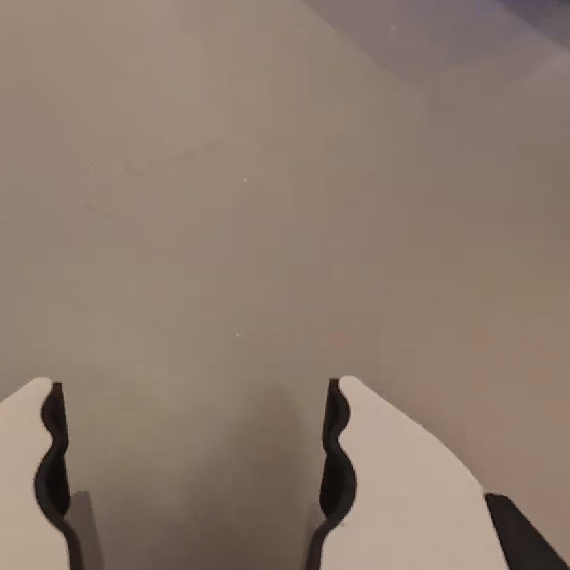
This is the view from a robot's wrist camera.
Tell me the distance from the viewpoint to point (421, 471). Reply in plain English.
Point (421, 471) is at a depth of 9.4 centimetres.
What is the direct line distance between point (421, 471) and point (396, 333)? Reply in plain English.
The Euclidean distance from point (421, 471) to point (396, 333) measures 12.0 centimetres.
Find the depth of point (391, 307). Reply in plain English.
The range from the camera to point (391, 307) is 21.8 centimetres.
how far away is point (391, 307) from point (91, 242)
Reply in plain English.
From point (91, 242) to point (391, 307) it is 11.5 centimetres.
the depth at point (87, 117)? Reply in plain English.
The camera sees point (87, 117) at a depth of 24.3 centimetres.
Depth estimate for point (199, 295), please. Reply in plain English.
Point (199, 295) appears at a camera distance of 20.4 centimetres.
